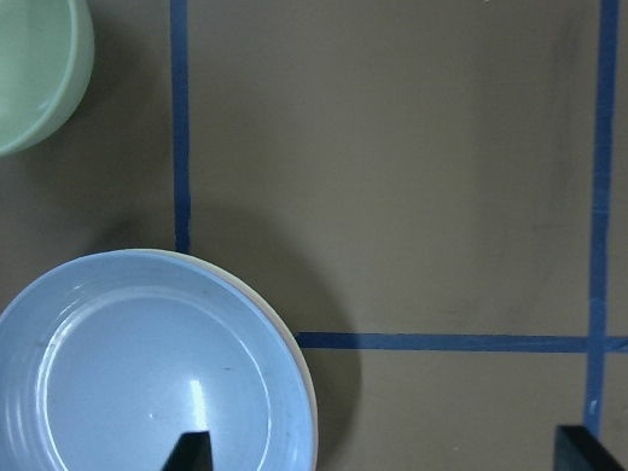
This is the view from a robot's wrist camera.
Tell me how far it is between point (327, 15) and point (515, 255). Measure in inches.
7 inches
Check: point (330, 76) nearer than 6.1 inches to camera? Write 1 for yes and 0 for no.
0
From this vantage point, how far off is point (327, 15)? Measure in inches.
13 inches
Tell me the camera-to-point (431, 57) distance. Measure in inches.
12 inches
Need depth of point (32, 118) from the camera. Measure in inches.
13 inches
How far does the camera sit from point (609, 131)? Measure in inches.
12 inches
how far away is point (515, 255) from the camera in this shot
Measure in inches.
13 inches
